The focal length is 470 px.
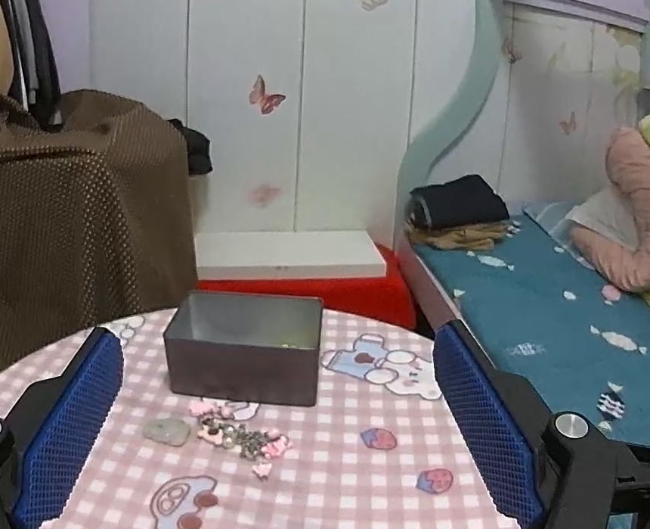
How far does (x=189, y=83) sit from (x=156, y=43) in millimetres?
188

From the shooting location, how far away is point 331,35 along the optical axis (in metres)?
1.483

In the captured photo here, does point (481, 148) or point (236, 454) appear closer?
point (236, 454)

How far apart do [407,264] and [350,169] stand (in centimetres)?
40.0

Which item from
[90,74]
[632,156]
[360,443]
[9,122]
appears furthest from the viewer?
[90,74]

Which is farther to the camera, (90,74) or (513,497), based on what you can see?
(90,74)

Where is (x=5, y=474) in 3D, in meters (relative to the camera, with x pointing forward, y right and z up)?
(0.063, -0.055, -0.040)

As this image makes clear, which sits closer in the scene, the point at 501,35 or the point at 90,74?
the point at 90,74

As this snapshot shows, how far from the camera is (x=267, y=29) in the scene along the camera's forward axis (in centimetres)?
144.8

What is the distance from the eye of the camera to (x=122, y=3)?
1.329 m

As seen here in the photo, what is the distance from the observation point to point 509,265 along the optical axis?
1.425m

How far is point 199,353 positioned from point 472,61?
155.3 centimetres

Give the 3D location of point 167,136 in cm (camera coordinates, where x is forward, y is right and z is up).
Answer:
(116.1, -41.7, 33.7)

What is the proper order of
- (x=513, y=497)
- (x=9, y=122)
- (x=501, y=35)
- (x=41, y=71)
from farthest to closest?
(x=501, y=35), (x=41, y=71), (x=9, y=122), (x=513, y=497)

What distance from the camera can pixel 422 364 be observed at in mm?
501

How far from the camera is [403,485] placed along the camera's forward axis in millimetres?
348

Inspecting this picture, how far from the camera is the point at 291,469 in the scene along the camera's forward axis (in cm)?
36.1

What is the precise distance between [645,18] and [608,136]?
23.26 inches

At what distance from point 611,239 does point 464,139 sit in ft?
2.196

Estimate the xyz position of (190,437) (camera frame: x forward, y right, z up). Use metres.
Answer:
(0.385, -0.115, -0.156)

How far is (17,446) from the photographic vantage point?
0.068 m

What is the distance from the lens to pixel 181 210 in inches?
48.81

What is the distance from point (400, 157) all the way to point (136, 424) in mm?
1485
